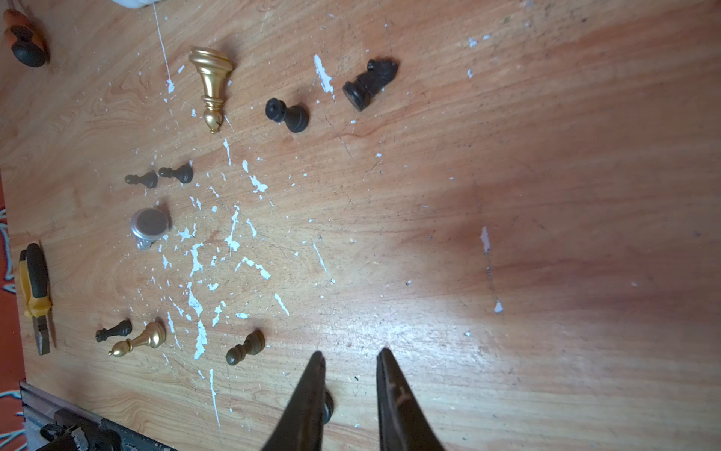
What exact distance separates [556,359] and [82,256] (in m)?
0.526

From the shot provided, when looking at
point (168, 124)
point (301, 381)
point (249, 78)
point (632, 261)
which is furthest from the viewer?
point (168, 124)

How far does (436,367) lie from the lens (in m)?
0.148

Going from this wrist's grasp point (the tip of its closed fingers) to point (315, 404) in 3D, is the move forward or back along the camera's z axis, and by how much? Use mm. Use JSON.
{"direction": "back", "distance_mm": 23}

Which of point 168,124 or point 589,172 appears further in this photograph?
point 168,124

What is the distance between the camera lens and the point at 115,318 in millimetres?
316

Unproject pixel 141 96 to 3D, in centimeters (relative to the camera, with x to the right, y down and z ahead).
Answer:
(-22.5, -12.3, 26.9)

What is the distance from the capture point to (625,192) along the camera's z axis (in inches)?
4.32

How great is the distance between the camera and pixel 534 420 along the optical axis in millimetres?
128

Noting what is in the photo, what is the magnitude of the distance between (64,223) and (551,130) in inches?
22.67

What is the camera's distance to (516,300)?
0.129 meters

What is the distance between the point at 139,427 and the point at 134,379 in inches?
2.19

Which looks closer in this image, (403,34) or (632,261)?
(632,261)

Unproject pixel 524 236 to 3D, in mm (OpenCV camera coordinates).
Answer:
(86, 8, 127)

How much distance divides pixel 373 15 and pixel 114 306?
1.353 feet

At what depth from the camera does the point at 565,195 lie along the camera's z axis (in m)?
0.119

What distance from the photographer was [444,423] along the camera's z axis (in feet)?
0.485

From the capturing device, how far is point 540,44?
0.393ft

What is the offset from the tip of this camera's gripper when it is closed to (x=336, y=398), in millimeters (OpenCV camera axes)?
(-12, 67, 84)

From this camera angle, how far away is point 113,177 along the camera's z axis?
0.990 ft

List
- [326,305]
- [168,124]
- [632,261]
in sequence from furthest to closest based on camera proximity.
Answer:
[168,124] → [326,305] → [632,261]

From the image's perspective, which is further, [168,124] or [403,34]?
[168,124]

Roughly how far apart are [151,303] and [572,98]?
38.5 centimetres

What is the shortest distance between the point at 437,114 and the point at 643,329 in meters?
0.131

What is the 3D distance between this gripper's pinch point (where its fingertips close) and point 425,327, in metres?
0.070

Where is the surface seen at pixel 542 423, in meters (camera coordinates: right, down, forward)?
(0.096, 0.095, 0.127)

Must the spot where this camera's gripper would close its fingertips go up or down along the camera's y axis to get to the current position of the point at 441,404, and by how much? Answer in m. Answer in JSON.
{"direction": "down", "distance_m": 0.050}
